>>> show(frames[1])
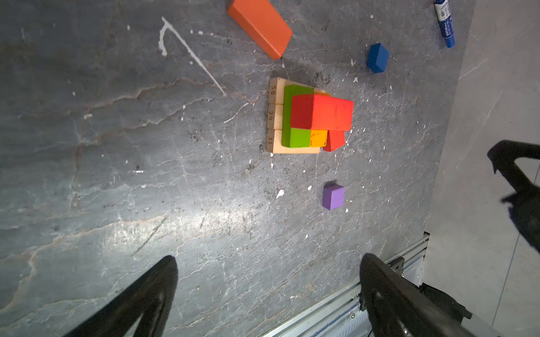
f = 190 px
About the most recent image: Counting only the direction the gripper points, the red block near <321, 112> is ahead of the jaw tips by 11cm.
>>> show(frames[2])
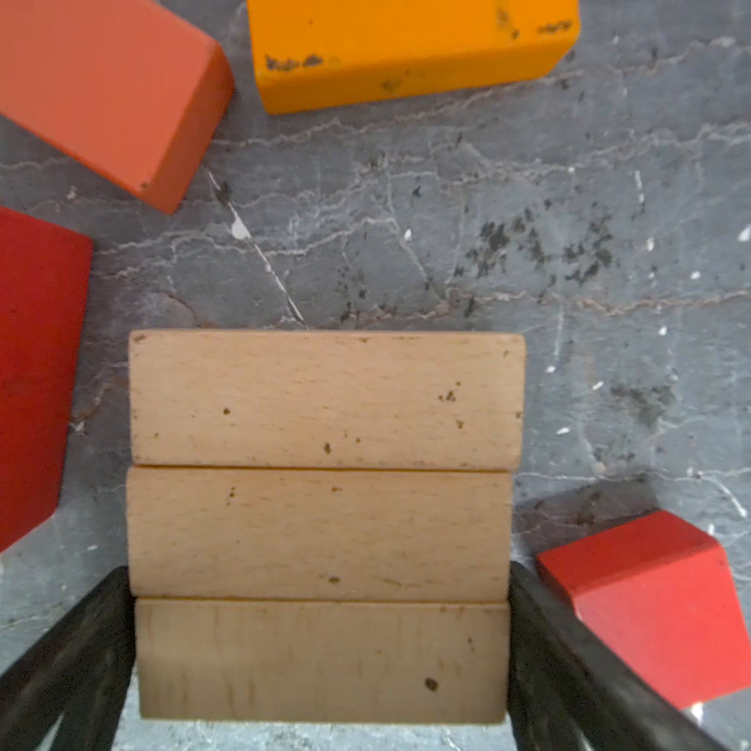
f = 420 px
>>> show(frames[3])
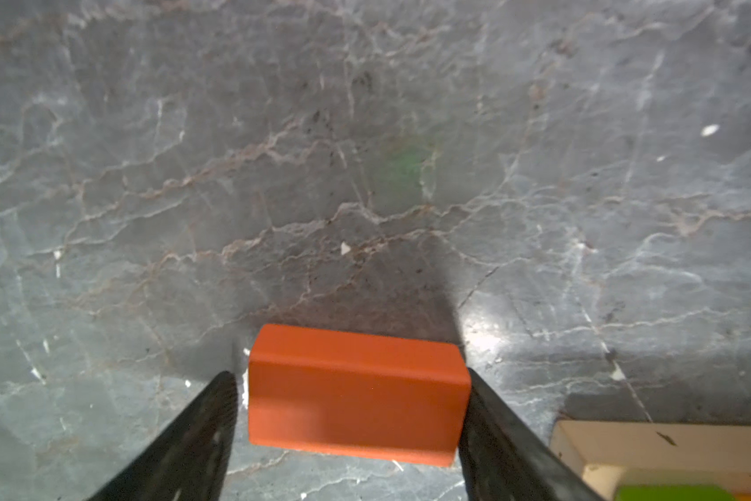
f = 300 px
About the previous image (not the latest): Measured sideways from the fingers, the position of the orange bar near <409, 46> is 2cm right.
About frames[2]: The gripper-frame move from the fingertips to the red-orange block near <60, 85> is 4cm left, 9cm up and 3cm forward.
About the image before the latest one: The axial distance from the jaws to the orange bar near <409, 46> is 3cm.
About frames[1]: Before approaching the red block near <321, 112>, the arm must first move 5cm right and 5cm up.
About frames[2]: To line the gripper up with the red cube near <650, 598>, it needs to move 7cm right.
